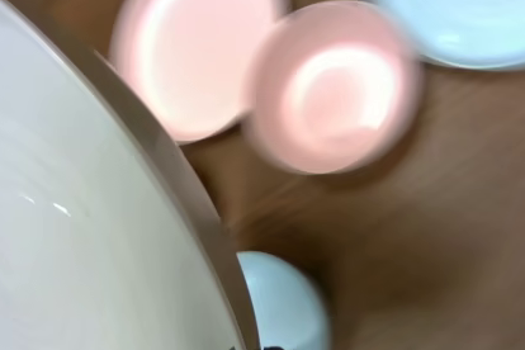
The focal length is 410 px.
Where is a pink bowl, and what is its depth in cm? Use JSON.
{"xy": [334, 90], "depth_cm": 32.2}
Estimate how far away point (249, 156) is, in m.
0.364
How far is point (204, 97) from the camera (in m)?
0.388
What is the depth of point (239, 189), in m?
0.369
